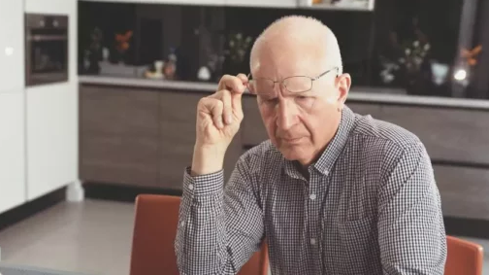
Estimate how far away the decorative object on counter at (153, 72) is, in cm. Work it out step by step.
Edge pixels: (144, 74), (163, 74)
Physical span ≈ 14.3 cm
Span in pixels = 163 − 144 = 19 px
Focal length ≈ 700 px
Depth = focal length × physical span ÷ span in pixels = 700 × 14.3 ÷ 19 = 526.8 cm
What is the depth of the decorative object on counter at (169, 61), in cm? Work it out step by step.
Edge pixels: (172, 47), (168, 79)
Physical span ≈ 23.8 cm
Span in pixels = √((172 − 168)² + (79 − 47)²) = 32 px
Depth = focal length × physical span ÷ span in pixels = 700 × 23.8 ÷ 32 = 520.6 cm
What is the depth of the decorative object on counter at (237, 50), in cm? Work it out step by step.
Edge pixels: (241, 32), (234, 74)
Physical span ≈ 31.4 cm
Span in pixels = √((241 − 234)² + (74 − 32)²) = 43 px
Depth = focal length × physical span ÷ span in pixels = 700 × 31.4 ÷ 43 = 511.2 cm
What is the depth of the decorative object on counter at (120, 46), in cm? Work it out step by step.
Edge pixels: (126, 30), (123, 62)
Physical span ≈ 25.0 cm
Span in pixels = √((126 − 123)² + (62 − 30)²) = 32 px
Depth = focal length × physical span ÷ span in pixels = 700 × 25.0 ÷ 32 = 546.9 cm
